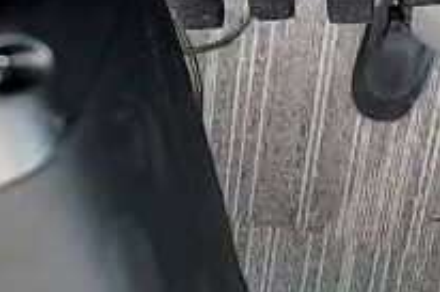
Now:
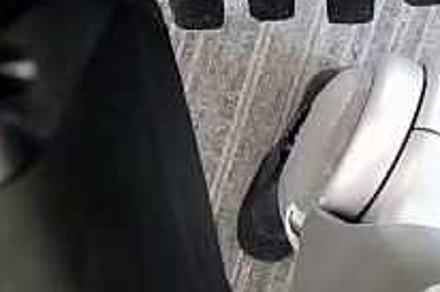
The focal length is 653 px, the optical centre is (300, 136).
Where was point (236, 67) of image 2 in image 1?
out of view
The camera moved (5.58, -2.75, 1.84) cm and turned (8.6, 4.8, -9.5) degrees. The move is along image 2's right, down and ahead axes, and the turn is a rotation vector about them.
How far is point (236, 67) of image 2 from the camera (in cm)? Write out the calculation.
Same point in image 1: out of view, so can't triangulate
Estimated depth ≈ 61.4 cm
